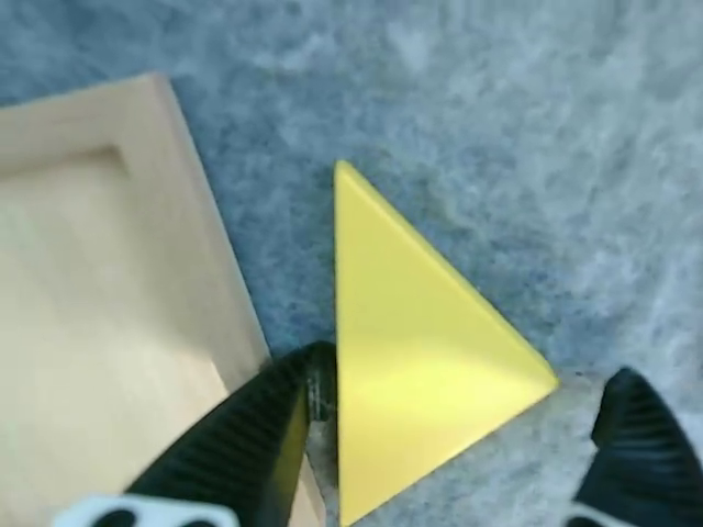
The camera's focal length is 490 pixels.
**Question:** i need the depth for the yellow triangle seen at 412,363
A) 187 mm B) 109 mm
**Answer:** B)

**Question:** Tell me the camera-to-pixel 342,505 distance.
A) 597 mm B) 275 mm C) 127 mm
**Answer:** C)

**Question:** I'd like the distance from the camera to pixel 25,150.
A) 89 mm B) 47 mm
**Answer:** A)

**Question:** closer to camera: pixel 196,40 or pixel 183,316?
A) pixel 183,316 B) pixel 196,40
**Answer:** B)

